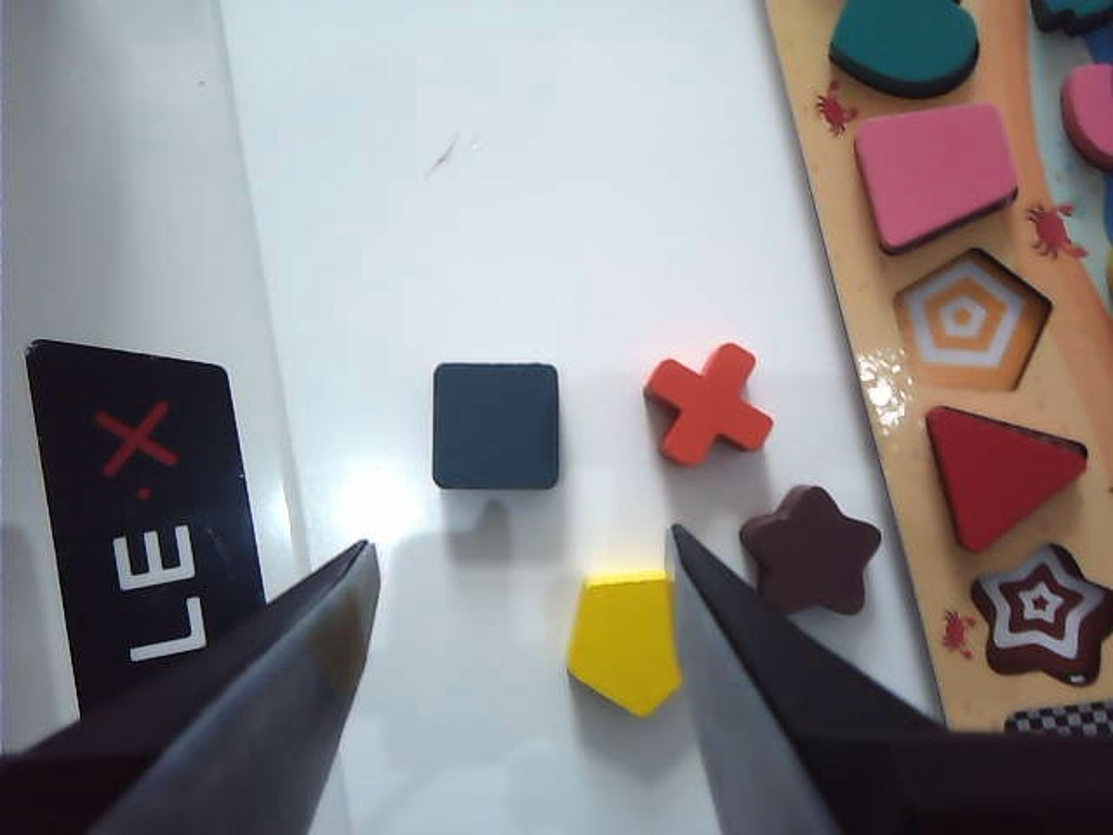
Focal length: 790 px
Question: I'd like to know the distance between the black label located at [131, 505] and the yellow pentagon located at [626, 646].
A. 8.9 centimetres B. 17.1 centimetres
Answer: B

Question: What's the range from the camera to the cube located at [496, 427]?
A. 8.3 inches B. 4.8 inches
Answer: A

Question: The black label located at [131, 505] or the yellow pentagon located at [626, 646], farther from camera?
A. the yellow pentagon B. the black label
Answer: B

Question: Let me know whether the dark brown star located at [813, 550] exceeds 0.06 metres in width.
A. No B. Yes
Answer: A

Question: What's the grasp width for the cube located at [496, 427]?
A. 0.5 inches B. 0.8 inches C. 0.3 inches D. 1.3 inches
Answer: D

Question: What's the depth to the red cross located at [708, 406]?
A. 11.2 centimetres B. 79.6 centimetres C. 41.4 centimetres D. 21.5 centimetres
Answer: D

